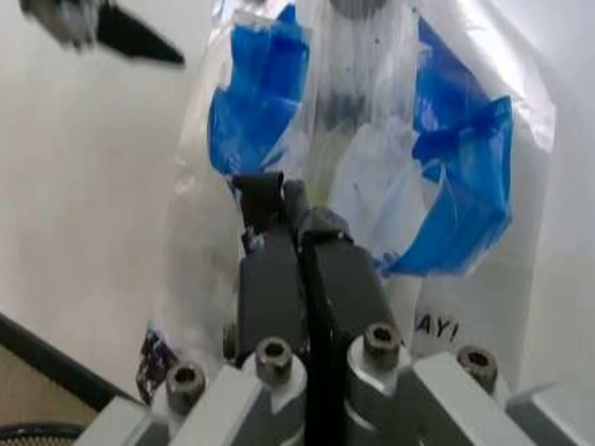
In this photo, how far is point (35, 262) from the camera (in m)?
0.688

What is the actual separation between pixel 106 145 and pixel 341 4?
35.9 centimetres

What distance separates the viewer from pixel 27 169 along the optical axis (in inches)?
25.68

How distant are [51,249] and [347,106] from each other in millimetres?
523

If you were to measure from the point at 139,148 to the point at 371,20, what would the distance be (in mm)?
325

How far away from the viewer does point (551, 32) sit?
1.270ft

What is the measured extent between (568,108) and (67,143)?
60.5cm

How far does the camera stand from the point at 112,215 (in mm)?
602

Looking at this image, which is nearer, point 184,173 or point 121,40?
point 121,40

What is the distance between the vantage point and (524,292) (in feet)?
1.262

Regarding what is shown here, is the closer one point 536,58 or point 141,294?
point 536,58

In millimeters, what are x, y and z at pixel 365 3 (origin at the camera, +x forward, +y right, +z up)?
(398, 59, 146)

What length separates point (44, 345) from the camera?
0.718 m

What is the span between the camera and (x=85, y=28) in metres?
0.226

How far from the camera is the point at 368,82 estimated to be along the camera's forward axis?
0.405 metres

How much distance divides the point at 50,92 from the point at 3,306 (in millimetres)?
353

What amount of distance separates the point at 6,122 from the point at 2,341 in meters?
0.324

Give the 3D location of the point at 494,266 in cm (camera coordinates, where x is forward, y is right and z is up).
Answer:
(39.2, 16.6, -2.8)

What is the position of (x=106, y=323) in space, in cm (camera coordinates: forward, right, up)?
(64.7, -29.8, -11.6)

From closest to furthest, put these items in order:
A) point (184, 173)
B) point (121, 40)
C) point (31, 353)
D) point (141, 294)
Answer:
1. point (121, 40)
2. point (184, 173)
3. point (141, 294)
4. point (31, 353)

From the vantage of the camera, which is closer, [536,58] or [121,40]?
[121,40]

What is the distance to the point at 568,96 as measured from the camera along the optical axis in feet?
1.284

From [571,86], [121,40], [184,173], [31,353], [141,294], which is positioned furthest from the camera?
[31,353]
